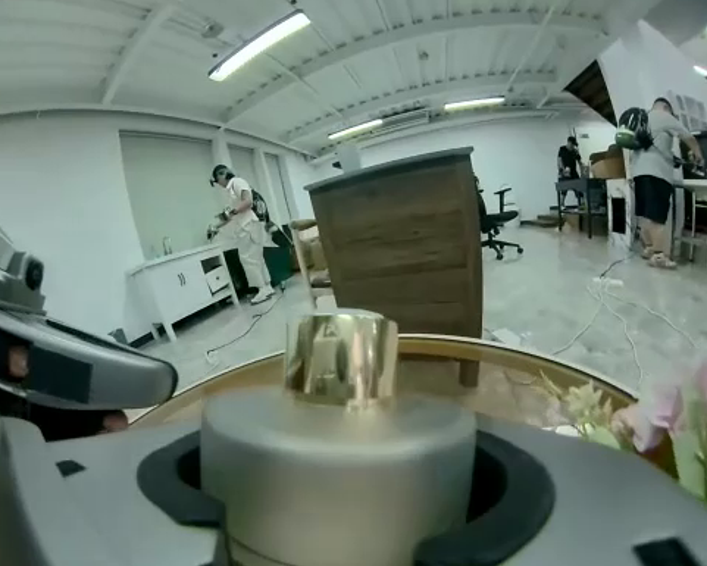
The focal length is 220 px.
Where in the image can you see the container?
[335,513]

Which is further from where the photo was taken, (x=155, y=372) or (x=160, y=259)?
(x=160, y=259)

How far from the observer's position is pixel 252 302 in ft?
7.810

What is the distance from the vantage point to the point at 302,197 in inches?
194.01

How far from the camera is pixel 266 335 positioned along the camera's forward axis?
148.1cm

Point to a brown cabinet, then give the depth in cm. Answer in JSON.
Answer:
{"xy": [399, 256], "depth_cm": 64.0}

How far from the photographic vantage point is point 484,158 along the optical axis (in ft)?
13.579

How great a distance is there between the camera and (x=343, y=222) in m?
0.653

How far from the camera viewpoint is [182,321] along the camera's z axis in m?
2.277

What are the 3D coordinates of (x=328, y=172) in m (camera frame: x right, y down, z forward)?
(-0.596, -2.754, 5.237)

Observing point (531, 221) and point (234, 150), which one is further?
point (531, 221)

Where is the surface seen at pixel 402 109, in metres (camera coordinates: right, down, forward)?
(1.032, -3.580, 3.954)

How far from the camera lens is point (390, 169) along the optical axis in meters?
0.569

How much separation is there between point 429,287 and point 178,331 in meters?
2.538

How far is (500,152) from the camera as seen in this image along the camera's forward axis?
3983 mm

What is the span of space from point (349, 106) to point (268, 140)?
67.26 inches

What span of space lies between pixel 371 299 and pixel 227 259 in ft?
8.504

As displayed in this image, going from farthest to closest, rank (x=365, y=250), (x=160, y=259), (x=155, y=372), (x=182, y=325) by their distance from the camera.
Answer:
(x=182, y=325) > (x=160, y=259) > (x=365, y=250) > (x=155, y=372)

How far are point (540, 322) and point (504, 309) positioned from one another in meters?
0.237
